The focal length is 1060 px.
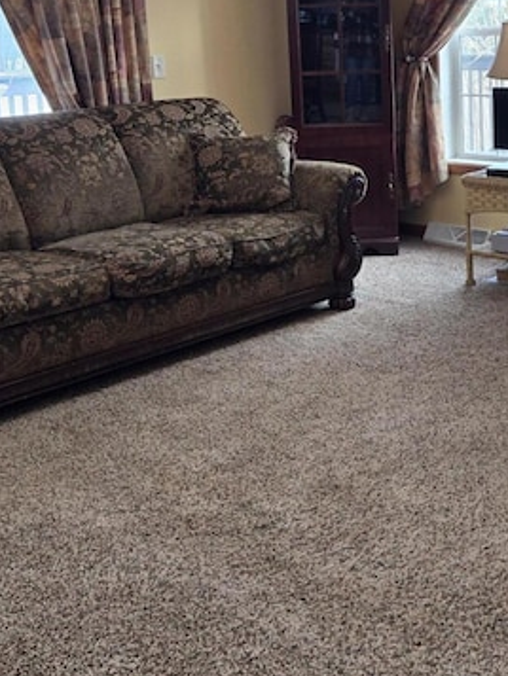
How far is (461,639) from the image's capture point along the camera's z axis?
2.42 meters

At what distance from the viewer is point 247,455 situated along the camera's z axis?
3.50 m

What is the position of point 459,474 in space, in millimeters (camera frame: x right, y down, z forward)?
(620, 404, 3219)

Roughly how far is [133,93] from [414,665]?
3850 millimetres

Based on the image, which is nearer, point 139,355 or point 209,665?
point 209,665

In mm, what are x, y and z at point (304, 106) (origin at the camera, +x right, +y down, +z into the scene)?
(288, -1349, 6081)

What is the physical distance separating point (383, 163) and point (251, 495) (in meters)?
3.23

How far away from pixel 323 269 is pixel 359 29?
5.83ft

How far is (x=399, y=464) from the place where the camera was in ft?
10.9

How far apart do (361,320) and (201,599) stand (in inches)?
92.8

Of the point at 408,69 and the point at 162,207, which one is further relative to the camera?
the point at 408,69

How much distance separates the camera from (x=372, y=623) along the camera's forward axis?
251cm

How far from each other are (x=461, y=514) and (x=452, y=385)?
1.04m

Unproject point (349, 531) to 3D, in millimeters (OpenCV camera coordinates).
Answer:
(263, 510, 2937)

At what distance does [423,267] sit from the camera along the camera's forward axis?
5.78 metres

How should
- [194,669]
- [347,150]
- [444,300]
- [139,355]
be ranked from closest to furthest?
[194,669], [139,355], [444,300], [347,150]

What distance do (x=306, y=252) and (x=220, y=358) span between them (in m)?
0.68

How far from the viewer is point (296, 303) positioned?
4876 mm

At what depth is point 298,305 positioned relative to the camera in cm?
489

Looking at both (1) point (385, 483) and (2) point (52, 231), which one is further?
(2) point (52, 231)

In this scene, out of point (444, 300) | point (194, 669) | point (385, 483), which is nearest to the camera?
point (194, 669)

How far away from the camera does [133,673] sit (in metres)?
2.43

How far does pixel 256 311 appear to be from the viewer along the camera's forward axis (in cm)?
472
